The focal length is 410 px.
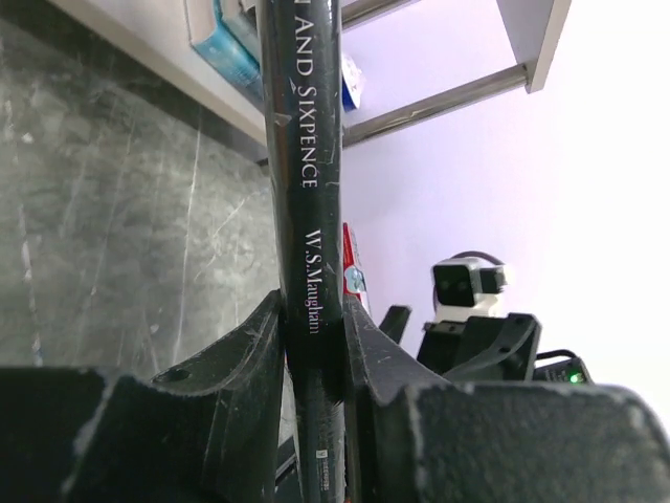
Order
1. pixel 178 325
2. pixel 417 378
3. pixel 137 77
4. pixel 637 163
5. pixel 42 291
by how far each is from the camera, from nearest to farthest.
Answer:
1. pixel 417 378
2. pixel 42 291
3. pixel 178 325
4. pixel 137 77
5. pixel 637 163

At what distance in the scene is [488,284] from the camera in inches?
14.44

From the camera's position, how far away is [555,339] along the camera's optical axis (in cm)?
72.1

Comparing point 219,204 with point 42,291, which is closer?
point 42,291

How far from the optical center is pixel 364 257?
815 millimetres

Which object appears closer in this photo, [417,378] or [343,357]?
[417,378]

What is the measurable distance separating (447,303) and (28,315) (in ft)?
1.039

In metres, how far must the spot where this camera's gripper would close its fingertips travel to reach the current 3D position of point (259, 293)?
0.309

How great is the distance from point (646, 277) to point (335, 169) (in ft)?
2.618

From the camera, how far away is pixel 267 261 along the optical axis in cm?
48.8

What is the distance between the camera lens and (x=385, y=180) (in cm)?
81.3

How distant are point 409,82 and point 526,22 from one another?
42.9 cm

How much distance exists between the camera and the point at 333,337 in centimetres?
11.6

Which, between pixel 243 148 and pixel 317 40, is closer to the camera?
pixel 317 40

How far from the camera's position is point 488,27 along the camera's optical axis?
0.772m

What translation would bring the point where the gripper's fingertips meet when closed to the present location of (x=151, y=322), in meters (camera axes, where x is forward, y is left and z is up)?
(0.143, 0.125, -0.031)

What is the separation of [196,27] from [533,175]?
2.058 feet

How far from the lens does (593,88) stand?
71.2 cm

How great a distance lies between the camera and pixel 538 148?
734 mm

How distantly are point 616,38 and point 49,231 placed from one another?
0.884 meters

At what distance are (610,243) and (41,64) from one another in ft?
2.650

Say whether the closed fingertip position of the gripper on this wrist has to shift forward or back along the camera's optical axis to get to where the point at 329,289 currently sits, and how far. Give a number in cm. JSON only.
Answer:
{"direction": "back", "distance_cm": 3.9}

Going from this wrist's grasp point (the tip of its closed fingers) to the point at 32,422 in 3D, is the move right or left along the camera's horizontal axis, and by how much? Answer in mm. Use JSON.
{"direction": "left", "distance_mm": 17}

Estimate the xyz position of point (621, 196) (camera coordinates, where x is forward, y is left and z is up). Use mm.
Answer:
(699, -496, 99)

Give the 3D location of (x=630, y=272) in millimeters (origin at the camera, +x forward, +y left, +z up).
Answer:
(695, -510, -32)

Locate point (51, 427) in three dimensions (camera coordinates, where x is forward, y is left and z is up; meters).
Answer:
(0.031, 0.021, -0.013)

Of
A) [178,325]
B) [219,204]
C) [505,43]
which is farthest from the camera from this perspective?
[505,43]
